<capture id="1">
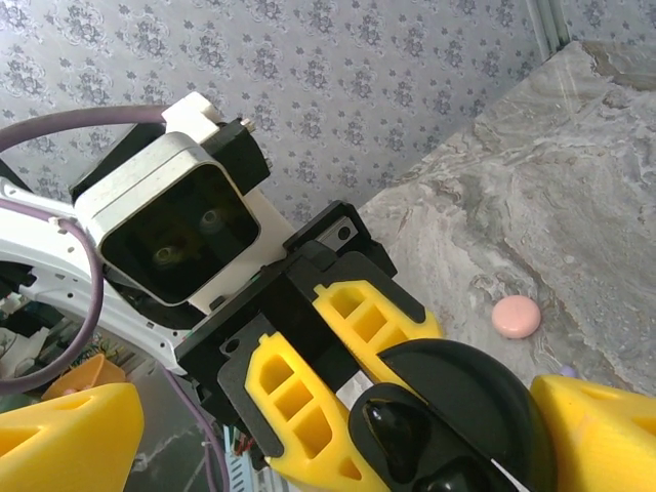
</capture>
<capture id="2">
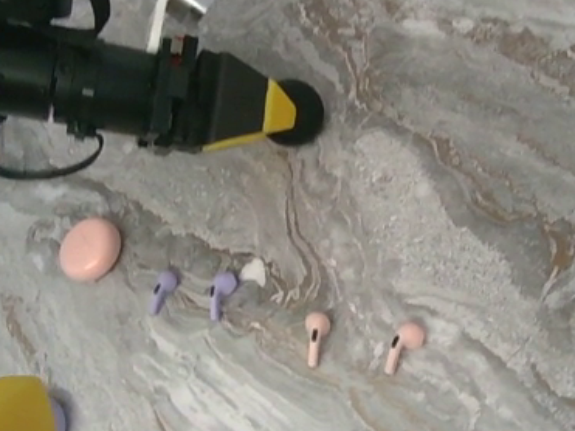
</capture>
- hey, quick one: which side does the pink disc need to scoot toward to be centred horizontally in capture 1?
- Left
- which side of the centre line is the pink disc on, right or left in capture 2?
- Left
